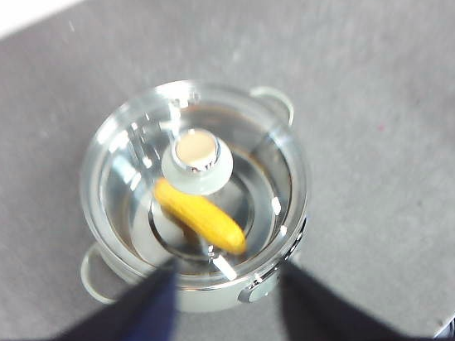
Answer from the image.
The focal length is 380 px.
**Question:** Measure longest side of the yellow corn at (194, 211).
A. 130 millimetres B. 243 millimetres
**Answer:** A

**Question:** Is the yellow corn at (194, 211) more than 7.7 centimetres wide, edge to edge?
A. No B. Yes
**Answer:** A

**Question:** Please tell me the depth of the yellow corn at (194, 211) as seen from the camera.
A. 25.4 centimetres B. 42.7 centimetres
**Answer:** B

